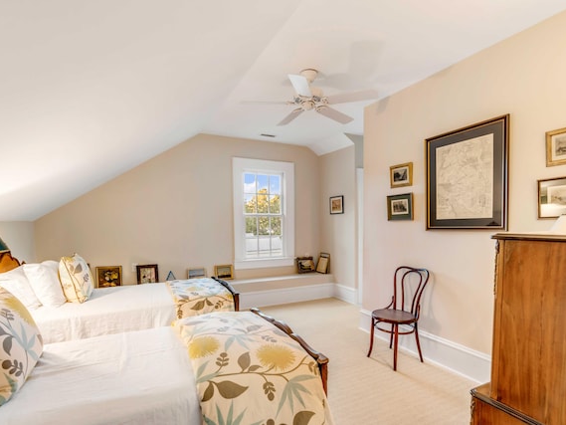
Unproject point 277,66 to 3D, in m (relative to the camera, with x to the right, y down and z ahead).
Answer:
(-0.05, -1.24, 2.49)

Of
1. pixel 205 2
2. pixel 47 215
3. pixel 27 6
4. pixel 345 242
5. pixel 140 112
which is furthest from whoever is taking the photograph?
pixel 345 242

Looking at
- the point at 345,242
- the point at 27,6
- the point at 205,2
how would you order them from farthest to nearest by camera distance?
the point at 345,242 > the point at 205,2 > the point at 27,6

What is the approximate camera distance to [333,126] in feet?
13.8

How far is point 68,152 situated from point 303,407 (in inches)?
89.9

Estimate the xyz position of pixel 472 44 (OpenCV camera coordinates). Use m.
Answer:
(1.45, -1.28, 2.25)

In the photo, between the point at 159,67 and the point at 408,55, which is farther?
the point at 408,55

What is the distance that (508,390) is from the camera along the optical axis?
4.12ft

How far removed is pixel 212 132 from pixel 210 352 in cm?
368

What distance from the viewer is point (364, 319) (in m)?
3.52

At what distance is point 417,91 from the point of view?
2.86 meters

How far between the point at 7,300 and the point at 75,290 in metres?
1.23

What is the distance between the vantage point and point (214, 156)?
15.4 ft

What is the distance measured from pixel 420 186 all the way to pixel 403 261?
2.55 ft

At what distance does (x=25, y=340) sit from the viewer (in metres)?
1.43

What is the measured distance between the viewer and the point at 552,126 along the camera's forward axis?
1.98 m

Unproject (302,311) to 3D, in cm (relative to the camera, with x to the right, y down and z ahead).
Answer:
(30, 147, 439)

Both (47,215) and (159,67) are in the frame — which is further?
(47,215)

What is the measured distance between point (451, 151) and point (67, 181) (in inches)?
140

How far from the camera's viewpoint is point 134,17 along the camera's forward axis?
3.67ft

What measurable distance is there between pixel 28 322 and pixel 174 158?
10.5ft

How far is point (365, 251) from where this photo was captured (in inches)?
137

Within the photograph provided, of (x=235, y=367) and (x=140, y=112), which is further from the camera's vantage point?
(x=140, y=112)
